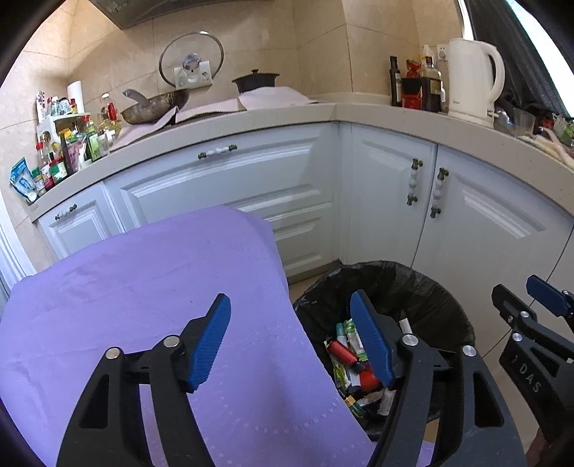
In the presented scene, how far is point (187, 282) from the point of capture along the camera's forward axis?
25.3 centimetres

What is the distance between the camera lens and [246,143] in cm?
60.5

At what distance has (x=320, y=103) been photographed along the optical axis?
0.612 m

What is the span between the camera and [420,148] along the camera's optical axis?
40.6cm

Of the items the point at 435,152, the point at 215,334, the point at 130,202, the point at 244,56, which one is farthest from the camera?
the point at 244,56

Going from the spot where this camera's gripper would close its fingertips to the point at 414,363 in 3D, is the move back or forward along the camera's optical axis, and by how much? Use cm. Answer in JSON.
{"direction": "back", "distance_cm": 7.3}

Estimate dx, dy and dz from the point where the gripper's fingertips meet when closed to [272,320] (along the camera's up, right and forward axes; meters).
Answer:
(-0.040, -0.017, 0.070)

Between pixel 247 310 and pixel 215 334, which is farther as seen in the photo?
pixel 247 310

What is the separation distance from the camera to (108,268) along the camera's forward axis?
0.286 metres

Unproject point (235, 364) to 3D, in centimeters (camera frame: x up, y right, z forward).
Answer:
(-10.5, -4.7, 16.4)

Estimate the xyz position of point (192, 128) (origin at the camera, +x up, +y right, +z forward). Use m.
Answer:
(0.314, -0.270, 0.512)

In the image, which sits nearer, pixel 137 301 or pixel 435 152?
pixel 137 301

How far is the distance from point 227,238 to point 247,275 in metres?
0.094

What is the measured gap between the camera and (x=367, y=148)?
58.8 centimetres

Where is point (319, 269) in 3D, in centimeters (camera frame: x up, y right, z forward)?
(-13.3, 14.0, 102.7)

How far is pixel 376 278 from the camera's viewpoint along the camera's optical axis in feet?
1.149

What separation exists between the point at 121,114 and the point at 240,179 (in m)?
0.603

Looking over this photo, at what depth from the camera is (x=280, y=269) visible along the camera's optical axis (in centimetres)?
27.9

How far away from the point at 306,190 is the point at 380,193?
27.1 centimetres

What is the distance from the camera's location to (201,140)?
0.542 meters

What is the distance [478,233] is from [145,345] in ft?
1.860

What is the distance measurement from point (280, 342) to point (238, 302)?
6.7cm

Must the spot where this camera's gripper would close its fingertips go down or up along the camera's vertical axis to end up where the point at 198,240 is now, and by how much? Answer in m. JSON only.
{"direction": "up", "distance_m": 0.037}

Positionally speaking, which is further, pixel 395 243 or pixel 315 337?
pixel 395 243

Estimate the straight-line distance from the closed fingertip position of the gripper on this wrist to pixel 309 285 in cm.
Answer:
89.6

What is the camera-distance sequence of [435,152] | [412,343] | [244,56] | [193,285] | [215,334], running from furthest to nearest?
1. [244,56]
2. [435,152]
3. [193,285]
4. [215,334]
5. [412,343]

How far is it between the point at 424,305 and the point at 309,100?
2.395 ft
